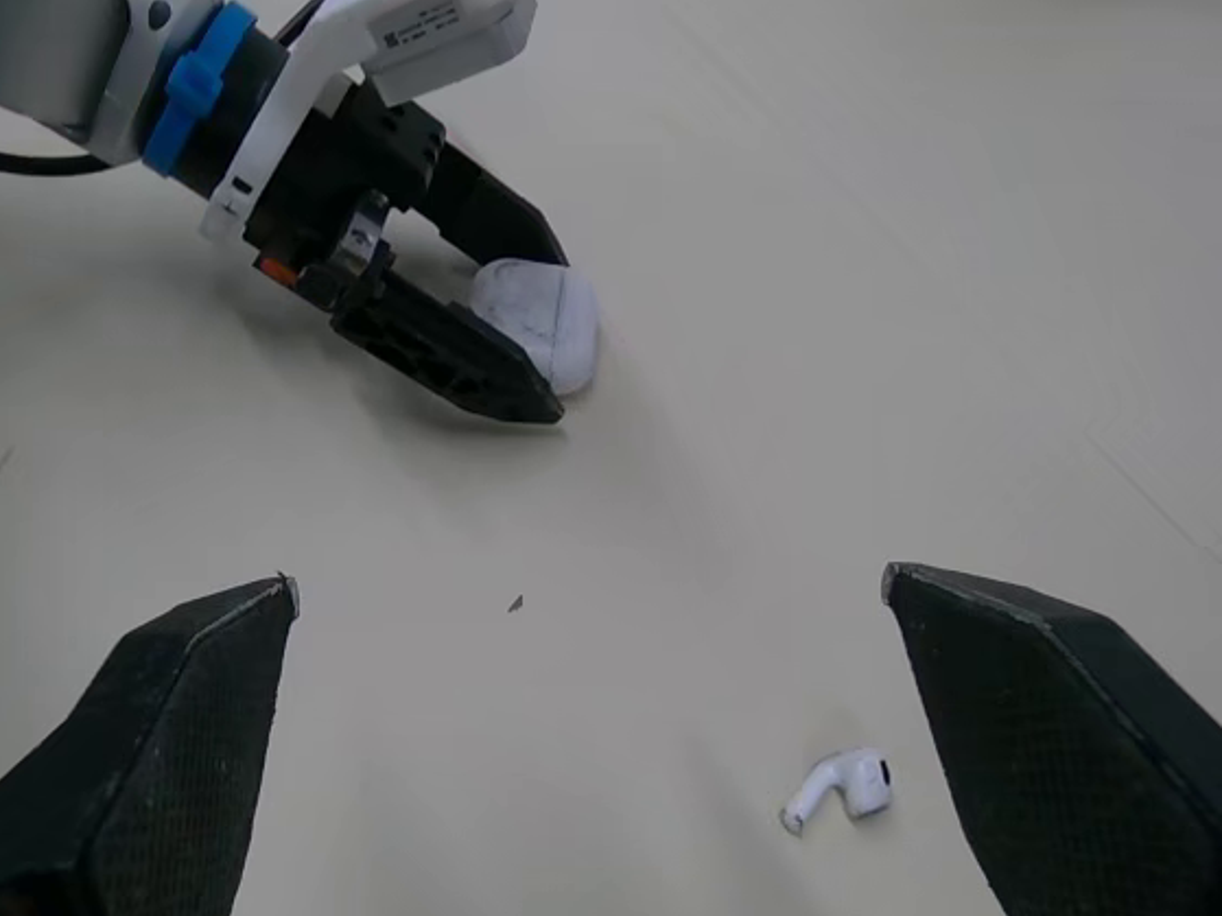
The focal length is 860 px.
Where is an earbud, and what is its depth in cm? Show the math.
Location: (860, 772)
Endpoints: (790, 801), (889, 775)
Span in pixels = √((889 - 790)² + (801 - 775)²) = 102 px
Actual span ≈ 2.8 cm
Distance from the camera = focal length × actual span / span in pixels = 860 × 2.8 / 102 = 23.6 cm
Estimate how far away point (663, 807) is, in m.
0.219
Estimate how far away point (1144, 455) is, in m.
0.316
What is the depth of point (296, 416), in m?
0.277
